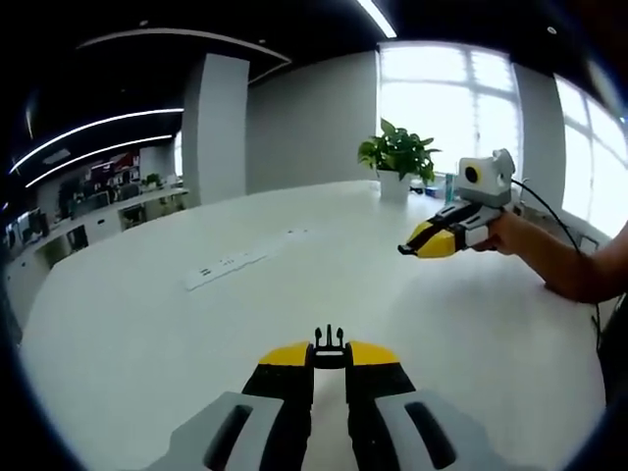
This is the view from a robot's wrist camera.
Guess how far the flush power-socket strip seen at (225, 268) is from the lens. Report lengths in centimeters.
Around 28.5 centimeters.

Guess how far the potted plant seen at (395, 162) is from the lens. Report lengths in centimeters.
Around 73.4 centimeters.

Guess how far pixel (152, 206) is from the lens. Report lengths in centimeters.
Around 281.0 centimeters.

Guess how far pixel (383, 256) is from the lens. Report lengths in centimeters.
Around 32.8 centimeters.

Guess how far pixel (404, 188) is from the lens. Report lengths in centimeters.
Around 81.6 centimeters.

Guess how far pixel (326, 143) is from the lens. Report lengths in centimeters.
Around 247.6 centimeters.

